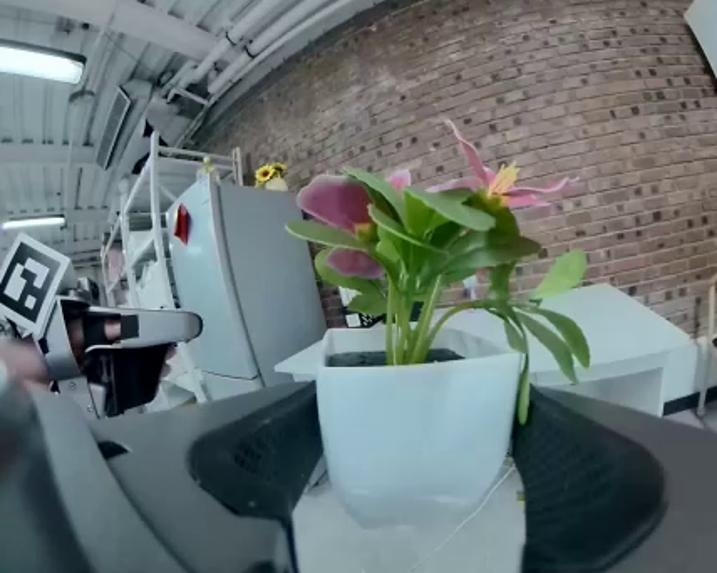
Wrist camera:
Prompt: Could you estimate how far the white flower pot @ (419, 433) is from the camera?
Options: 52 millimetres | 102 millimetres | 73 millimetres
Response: 73 millimetres

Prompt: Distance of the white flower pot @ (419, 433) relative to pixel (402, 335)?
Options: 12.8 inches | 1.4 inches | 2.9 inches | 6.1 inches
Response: 1.4 inches

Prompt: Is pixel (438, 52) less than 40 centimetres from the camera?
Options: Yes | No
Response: No

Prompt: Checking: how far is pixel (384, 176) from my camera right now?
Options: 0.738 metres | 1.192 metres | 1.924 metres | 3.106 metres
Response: 1.192 metres

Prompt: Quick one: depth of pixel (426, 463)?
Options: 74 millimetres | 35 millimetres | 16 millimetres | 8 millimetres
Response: 74 millimetres

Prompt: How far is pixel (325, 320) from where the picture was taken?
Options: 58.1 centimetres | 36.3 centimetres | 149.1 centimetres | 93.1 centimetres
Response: 149.1 centimetres

